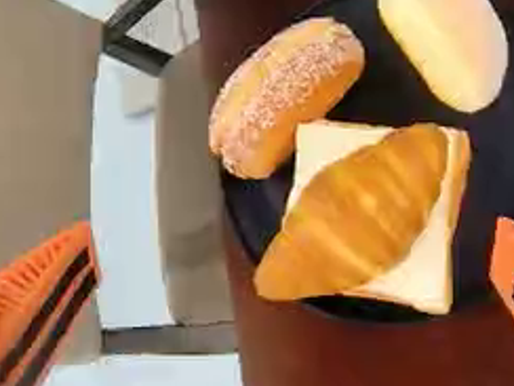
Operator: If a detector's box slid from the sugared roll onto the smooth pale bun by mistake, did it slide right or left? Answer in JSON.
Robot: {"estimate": "right"}
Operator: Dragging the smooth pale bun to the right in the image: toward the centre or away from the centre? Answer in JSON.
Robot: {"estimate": "away from the centre"}
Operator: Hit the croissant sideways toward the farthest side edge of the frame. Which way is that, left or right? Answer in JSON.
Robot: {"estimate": "left"}
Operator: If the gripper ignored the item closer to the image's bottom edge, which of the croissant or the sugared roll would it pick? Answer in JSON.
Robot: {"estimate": "the sugared roll"}
